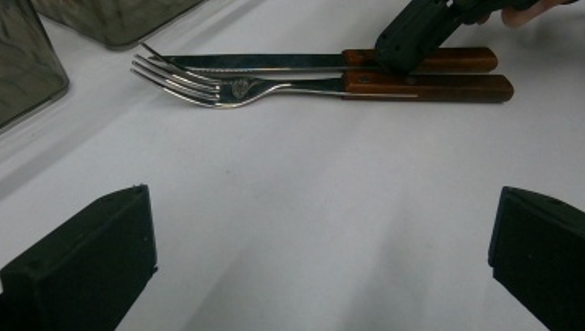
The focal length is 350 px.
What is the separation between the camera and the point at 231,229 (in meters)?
0.135

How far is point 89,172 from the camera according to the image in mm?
145

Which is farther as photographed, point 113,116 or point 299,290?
point 113,116

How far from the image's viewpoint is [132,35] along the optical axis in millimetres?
195

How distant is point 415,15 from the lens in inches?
6.85

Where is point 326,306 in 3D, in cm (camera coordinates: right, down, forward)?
(1.2, 5.0, 12.1)

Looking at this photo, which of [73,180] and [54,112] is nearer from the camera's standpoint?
[73,180]

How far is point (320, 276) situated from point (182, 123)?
0.097m

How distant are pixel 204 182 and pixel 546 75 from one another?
0.228 m

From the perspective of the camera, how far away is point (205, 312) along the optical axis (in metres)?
0.115

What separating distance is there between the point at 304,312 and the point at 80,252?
8.0 cm

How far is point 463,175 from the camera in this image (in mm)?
166

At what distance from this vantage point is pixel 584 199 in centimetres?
16.4

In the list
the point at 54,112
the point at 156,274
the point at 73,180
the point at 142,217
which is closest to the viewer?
the point at 142,217

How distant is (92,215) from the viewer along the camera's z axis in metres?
0.071

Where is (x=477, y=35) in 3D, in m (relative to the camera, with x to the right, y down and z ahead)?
(0.132, -0.093, 0.248)

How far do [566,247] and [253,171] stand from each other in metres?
0.115

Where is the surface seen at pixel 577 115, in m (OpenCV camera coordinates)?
(0.168, -0.030, 0.203)

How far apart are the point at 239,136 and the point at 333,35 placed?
108 millimetres

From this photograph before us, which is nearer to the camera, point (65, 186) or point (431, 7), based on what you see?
point (65, 186)

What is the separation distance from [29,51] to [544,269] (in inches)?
7.65

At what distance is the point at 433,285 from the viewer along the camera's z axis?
13.0 centimetres

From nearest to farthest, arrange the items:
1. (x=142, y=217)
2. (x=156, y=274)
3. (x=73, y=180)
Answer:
1. (x=142, y=217)
2. (x=156, y=274)
3. (x=73, y=180)
